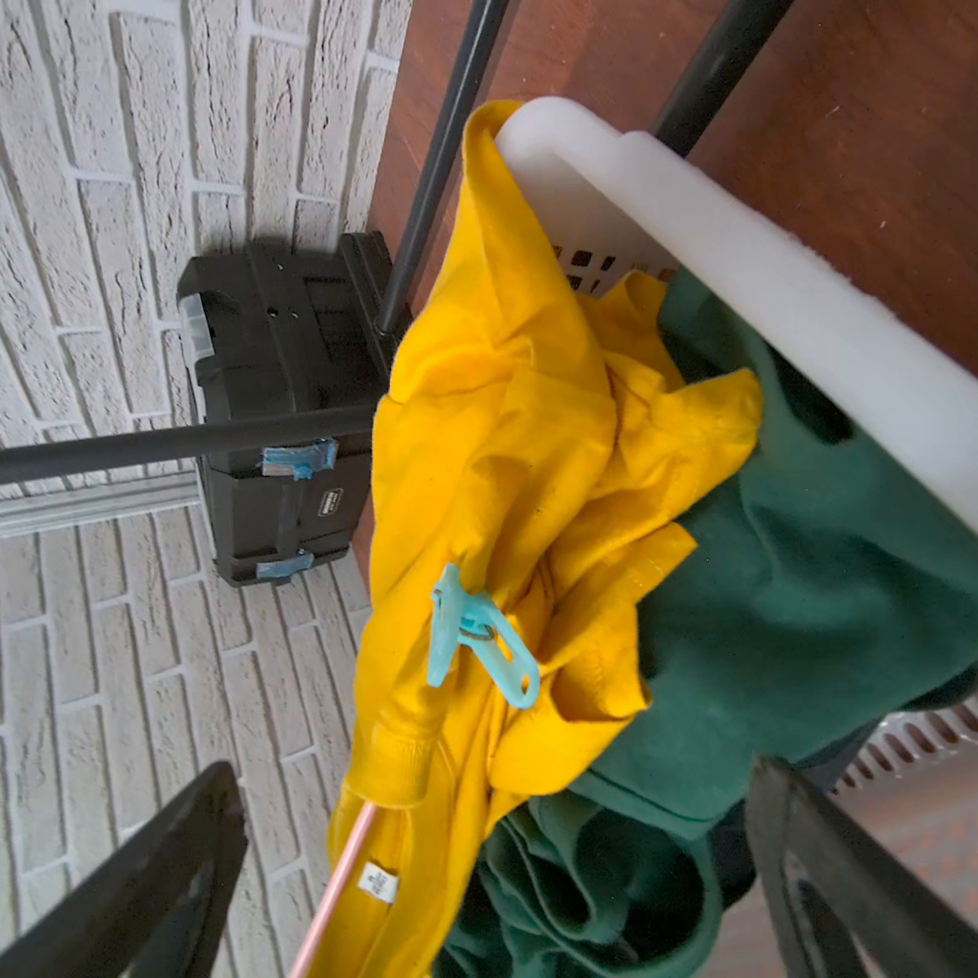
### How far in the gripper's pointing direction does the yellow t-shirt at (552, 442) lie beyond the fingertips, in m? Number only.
0.084

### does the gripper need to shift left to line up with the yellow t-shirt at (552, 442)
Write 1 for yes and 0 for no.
0

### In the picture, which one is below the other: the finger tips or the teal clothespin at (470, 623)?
the finger tips

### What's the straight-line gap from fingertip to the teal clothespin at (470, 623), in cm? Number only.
6.5

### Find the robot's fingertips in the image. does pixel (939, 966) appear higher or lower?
lower

